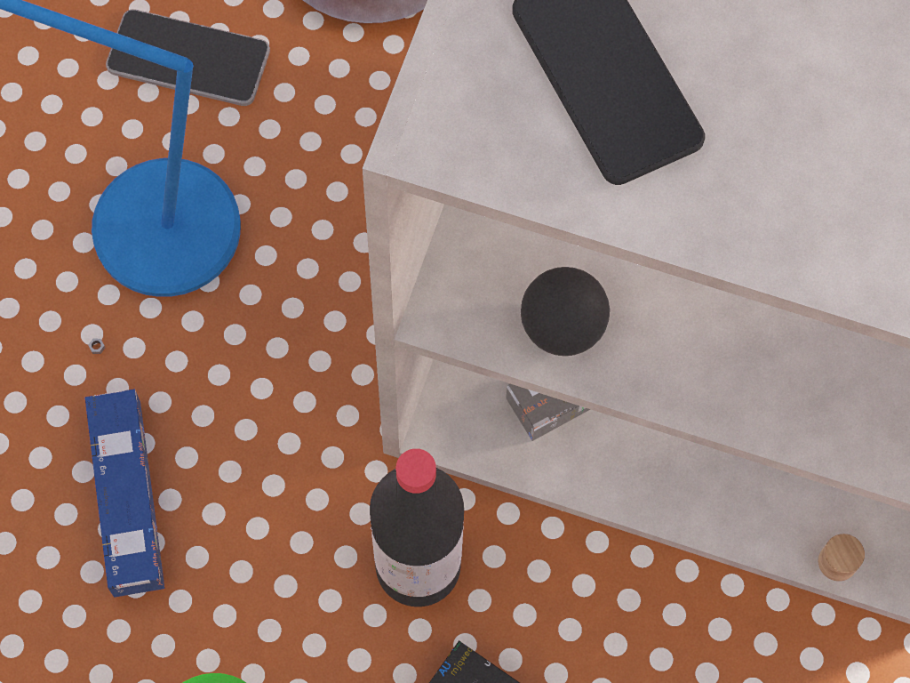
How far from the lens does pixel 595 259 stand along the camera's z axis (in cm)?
152.4

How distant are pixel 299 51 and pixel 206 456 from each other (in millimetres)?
421

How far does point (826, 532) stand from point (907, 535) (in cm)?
7.2

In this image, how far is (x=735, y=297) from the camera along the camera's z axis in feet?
4.969

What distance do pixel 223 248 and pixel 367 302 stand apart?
143 millimetres

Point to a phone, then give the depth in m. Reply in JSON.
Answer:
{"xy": [209, 49], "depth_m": 1.921}

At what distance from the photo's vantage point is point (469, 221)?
5.032 ft

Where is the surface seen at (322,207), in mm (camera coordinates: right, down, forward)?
(-126, -127, 1873)

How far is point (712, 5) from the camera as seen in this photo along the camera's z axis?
1.270m

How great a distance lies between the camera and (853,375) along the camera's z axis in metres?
1.493

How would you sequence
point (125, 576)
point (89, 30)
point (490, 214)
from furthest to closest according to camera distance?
point (125, 576) → point (89, 30) → point (490, 214)

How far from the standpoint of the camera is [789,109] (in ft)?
4.082

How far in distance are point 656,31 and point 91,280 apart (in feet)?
2.495

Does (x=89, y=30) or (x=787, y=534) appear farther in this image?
(x=787, y=534)

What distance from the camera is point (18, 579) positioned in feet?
5.723

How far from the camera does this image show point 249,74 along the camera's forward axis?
75.29 inches

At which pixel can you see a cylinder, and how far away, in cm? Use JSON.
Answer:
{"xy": [841, 557], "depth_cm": 171.1}

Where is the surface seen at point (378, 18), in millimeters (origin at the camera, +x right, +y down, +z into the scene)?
(-75, -316, 1925)

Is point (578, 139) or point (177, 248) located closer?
point (578, 139)
